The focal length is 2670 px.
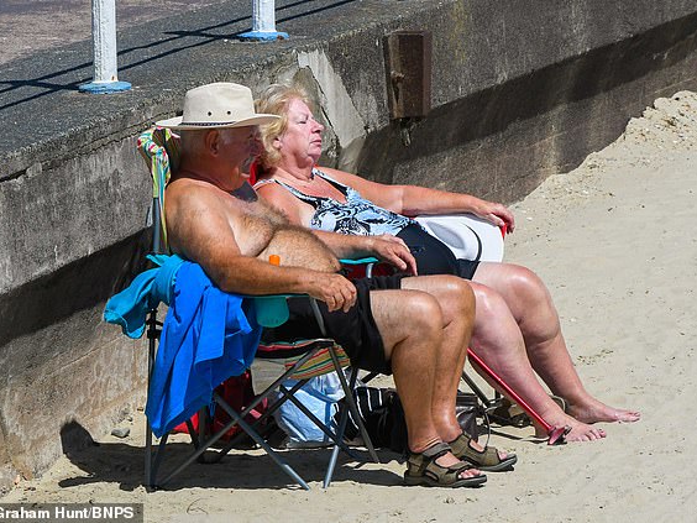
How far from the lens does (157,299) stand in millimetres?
8562

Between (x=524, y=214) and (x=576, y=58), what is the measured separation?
106 centimetres

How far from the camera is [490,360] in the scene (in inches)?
365

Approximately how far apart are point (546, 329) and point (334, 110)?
2.36 m

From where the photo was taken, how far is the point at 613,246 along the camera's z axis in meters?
13.1

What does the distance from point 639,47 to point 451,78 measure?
10.2ft

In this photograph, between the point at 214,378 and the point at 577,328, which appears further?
the point at 577,328

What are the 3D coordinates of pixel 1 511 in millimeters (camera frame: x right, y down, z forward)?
(-1103, 794, 8490)

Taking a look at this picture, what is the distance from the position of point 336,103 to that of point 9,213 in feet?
11.3

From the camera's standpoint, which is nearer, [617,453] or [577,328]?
[617,453]

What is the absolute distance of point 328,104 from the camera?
11.6 metres

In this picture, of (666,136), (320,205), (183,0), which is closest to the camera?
(320,205)

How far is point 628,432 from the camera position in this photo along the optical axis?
9.35 meters

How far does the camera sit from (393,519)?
26.8 ft

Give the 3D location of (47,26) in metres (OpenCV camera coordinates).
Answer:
(-2.02, -1.58, 17.92)

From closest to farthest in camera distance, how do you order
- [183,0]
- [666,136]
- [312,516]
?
[312,516]
[666,136]
[183,0]

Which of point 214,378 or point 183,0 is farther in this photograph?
point 183,0

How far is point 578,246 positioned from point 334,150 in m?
1.97

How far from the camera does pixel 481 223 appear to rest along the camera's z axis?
10.2 m

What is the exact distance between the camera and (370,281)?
893 cm

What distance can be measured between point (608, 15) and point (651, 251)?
107 inches

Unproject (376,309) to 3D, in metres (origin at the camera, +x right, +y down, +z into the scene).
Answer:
(0.09, 0.15, 8.50)

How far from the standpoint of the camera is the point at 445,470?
8.51 metres
